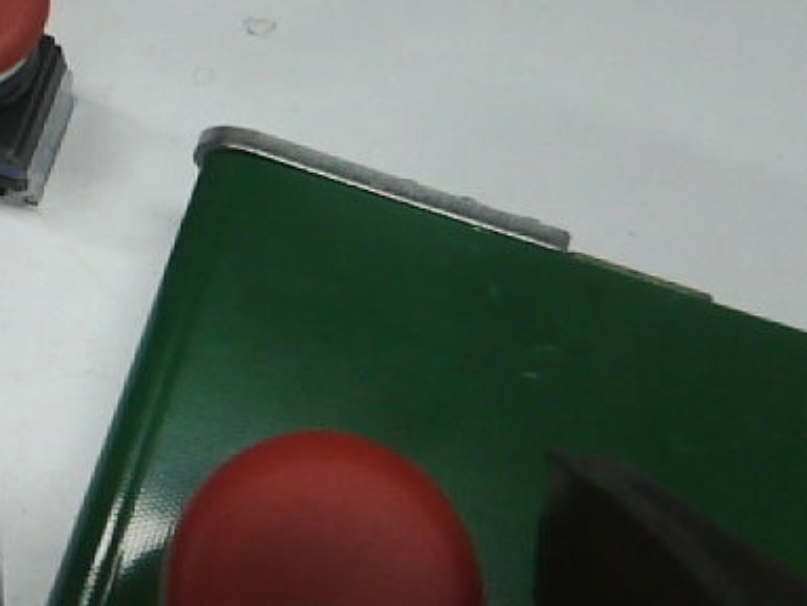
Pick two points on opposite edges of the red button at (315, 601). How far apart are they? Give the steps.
Real span ≈ 3.5 cm
Edges: (162, 601), (482, 601)
Span in pixels = 482 - 162 = 320 px
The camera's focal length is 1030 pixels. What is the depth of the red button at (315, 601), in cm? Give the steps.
Depth = focal length × real span / span in pixels = 1030 × 3.5 / 320 = 11.3 cm
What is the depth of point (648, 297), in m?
0.216
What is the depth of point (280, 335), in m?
0.206
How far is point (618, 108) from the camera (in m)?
0.306
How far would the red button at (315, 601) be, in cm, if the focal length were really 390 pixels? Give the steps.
Depth = focal length × real span / span in pixels = 390 × 3.5 / 320 = 4.3 cm
